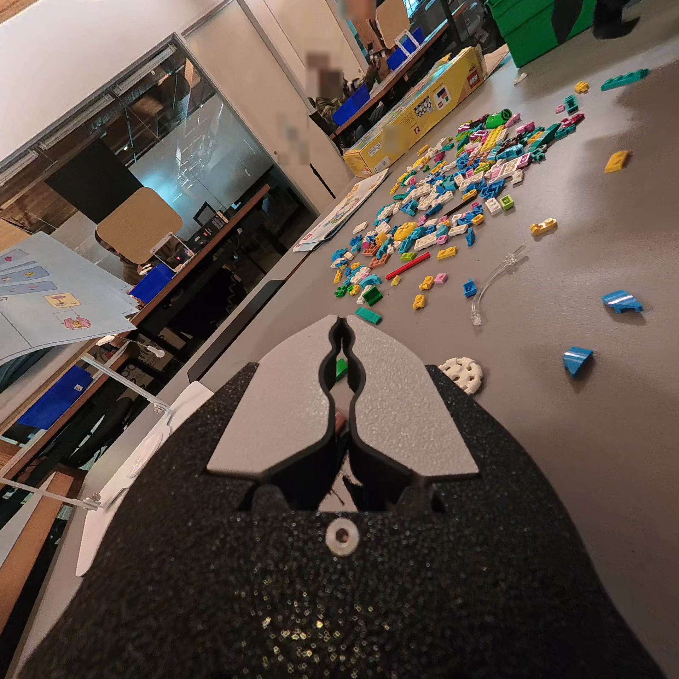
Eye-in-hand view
please estimate depth for the grey table @ [587, 477]
In metres, please.
0.104 m
please estimate depth for the spot at pixel [301, 286]
In metres, please.
0.459 m
please estimate depth for the red rod @ [407, 265]
In metres, please.
0.278 m
please estimate depth for the spot at pixel [269, 238]
In metres, please.
2.121 m
please estimate depth for the spot at pixel [319, 115]
In metres, please.
2.812 m
